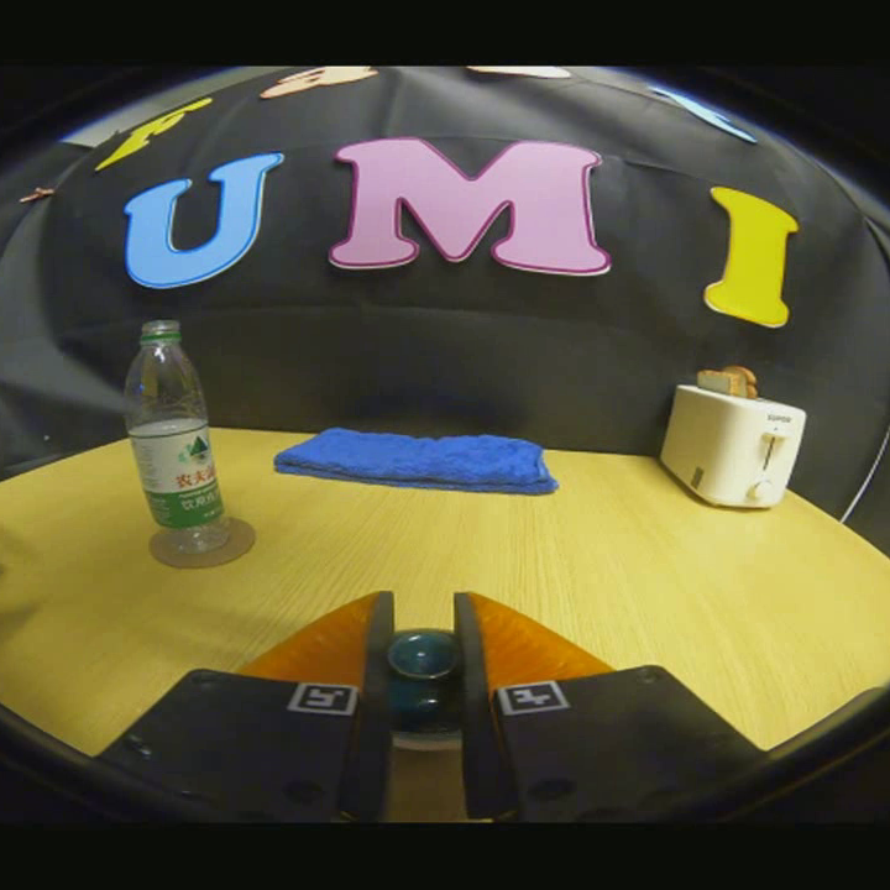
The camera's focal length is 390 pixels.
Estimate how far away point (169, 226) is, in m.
0.491
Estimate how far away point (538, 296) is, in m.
0.494
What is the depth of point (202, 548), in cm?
29.4
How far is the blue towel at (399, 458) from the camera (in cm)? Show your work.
Real span ≈ 36.4 cm
Edge pixels: (279, 453), (545, 466)
Apparent span = √((545 − 279)² + (466 − 453)²) = 266 px
Depth = focal length × real span / apparent span = 390 × 36.4 / 266 = 53.4 cm
